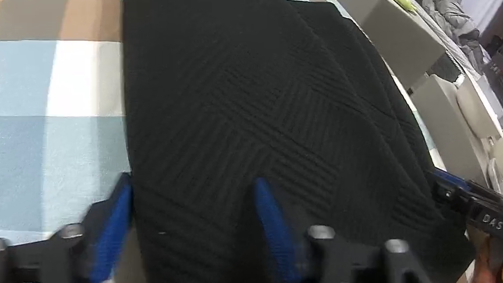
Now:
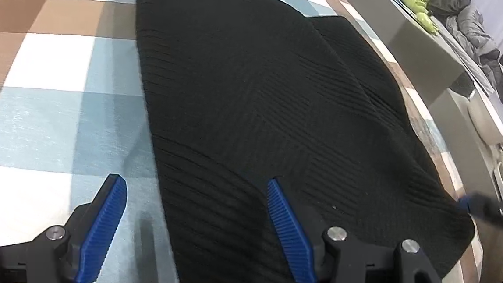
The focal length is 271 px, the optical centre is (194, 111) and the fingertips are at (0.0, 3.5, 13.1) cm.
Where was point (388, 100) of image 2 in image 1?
[373, 91]
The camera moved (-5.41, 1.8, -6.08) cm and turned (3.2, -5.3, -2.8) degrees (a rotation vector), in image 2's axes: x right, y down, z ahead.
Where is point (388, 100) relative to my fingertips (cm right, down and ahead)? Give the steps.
Match in image 1: (373, 91)
Lens distortion: too large to triangulate
Depth by eye: about 21.8 cm
Right of the camera: about 19.2 cm
Down from the camera: about -1.1 cm
Offset = (right, down, depth) - fingertips = (19.2, -1.1, 21.8) - (0.0, 3.5, 13.1) = (19.2, -4.6, 8.7) cm
If I closed now, would that point be between the fingertips? no
